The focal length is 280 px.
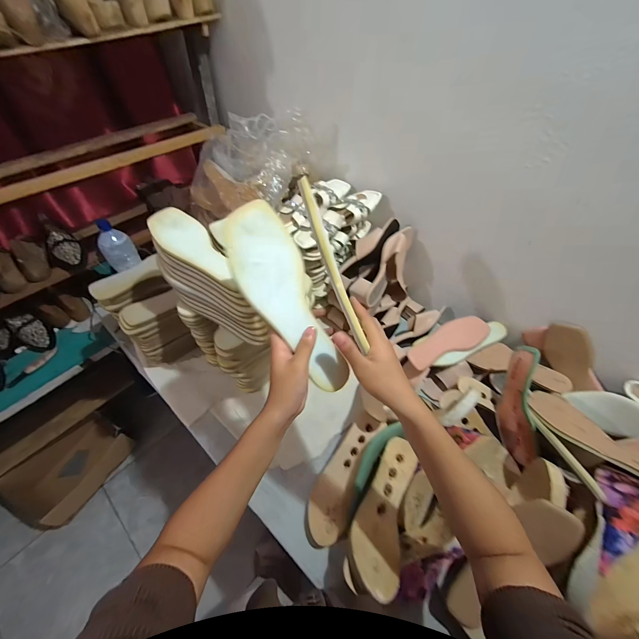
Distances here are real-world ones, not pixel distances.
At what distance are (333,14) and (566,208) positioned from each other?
2.086ft

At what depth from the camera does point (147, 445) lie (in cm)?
126.8

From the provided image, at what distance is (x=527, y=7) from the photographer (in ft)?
1.40

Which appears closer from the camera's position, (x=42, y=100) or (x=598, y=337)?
(x=598, y=337)

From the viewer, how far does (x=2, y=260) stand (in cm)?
75.8

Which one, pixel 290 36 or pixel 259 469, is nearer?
pixel 259 469

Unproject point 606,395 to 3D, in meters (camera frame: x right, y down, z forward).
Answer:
(0.593, 0.156, 0.578)

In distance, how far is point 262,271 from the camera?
0.33 m

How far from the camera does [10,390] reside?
81.8 cm

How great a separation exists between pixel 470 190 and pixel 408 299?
32.5 cm

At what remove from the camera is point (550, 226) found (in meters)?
0.55

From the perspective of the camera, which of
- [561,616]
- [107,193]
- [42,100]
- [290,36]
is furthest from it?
[107,193]

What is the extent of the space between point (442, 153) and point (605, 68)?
27.4 cm

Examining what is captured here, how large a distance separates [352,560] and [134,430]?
1225 millimetres

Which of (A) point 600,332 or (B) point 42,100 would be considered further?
(B) point 42,100

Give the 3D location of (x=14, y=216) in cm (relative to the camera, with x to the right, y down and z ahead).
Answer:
(-92.7, -31.4, 85.0)

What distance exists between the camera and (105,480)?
115.3cm

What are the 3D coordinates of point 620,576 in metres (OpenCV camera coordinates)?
(0.380, 0.324, 0.353)

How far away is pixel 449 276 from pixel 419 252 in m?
0.10

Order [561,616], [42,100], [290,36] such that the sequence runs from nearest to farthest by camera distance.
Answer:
[561,616] → [290,36] → [42,100]

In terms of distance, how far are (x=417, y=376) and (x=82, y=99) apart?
1260mm

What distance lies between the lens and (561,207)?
518 mm

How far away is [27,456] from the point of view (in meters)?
1.08
